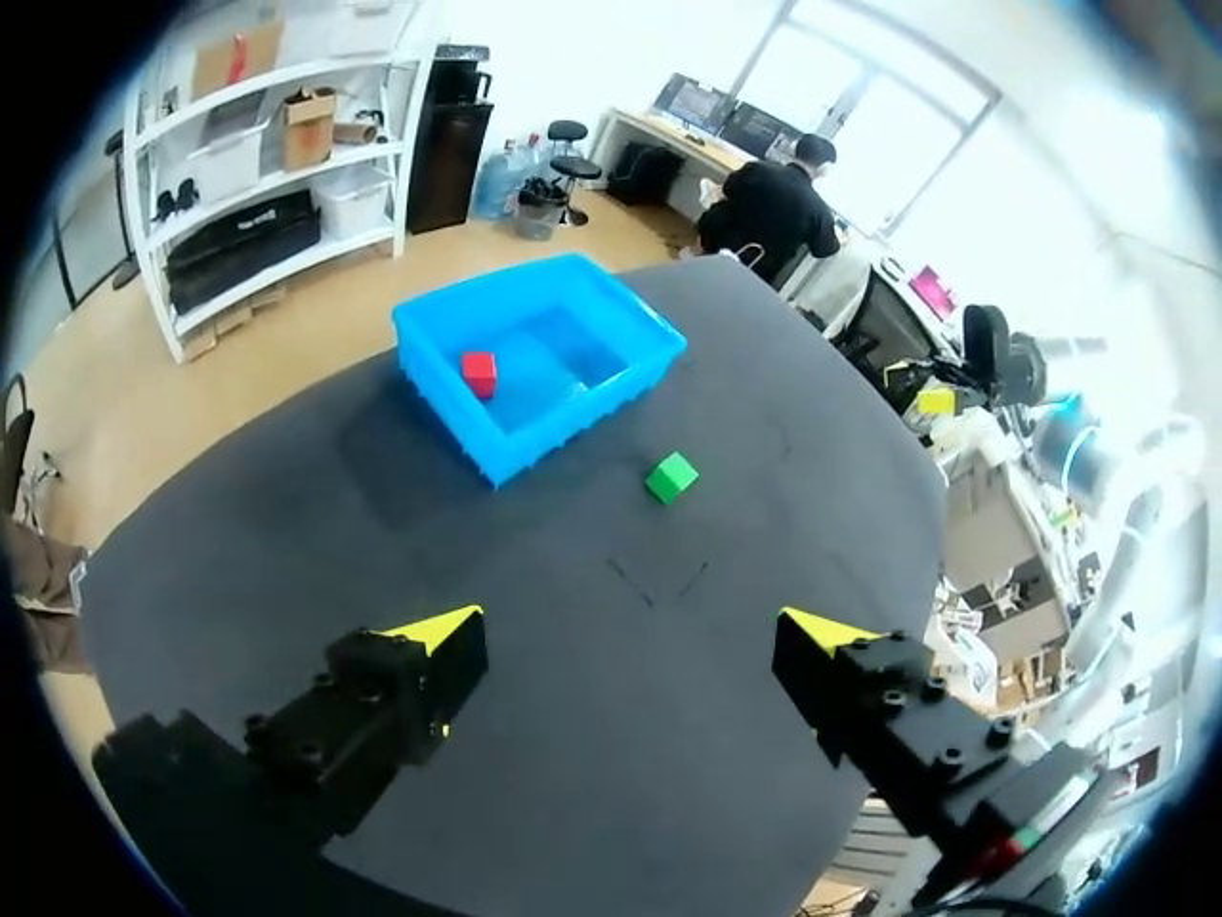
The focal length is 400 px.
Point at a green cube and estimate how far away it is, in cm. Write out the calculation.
Location: (673, 476)
Endpoints: (653, 494), (688, 462)
Size in the image = sqrt((688 - 653)**2 + (494 - 462)**2) = 47 px
Actual size ~ 4.2 cm
Distance = focal length * actual size / size in the image = 400 * 4.2 / 47 = 35.7 cm
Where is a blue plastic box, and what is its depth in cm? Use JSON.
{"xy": [575, 339], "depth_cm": 42.3}
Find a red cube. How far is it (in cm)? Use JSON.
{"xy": [478, 363], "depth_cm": 31.8}
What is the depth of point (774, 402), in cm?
51.6
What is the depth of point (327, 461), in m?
0.26
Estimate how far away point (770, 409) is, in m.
0.50
